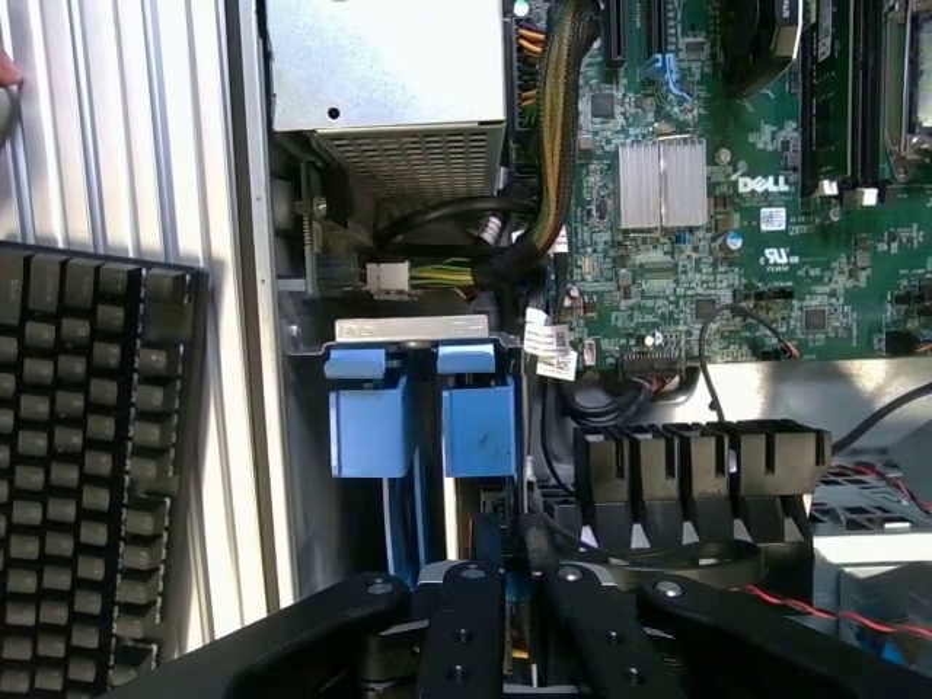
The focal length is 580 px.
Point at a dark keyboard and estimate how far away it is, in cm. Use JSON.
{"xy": [102, 341], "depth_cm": 29.7}
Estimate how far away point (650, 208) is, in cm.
29.1
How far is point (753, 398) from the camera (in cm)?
31.6
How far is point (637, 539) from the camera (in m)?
0.232
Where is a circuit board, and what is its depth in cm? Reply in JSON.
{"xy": [830, 268], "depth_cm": 30.0}
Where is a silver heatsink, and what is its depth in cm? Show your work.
Pixel: (661, 174)
Endpoints: (616, 186), (705, 182)
Apparent size = √((705 - 616)² + (186 - 182)²) = 89 px
True size ≈ 4.4 cm
Distance from the camera = focal length × true size / apparent size = 580 × 4.4 / 89 = 28.7 cm
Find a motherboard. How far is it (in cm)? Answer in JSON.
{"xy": [725, 190], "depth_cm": 29.7}
